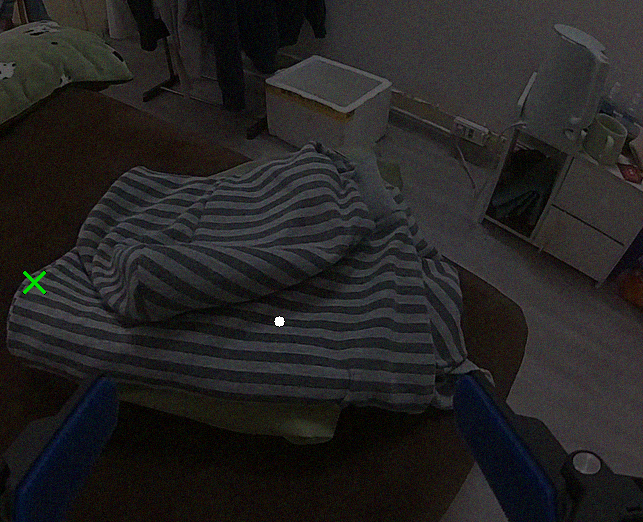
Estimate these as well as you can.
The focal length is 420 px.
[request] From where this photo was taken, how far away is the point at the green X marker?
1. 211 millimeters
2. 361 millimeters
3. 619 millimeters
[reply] 2. 361 millimeters
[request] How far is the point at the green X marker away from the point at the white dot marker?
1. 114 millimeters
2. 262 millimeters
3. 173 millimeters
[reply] 2. 262 millimeters
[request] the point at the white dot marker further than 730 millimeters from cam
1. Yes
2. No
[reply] 2. No
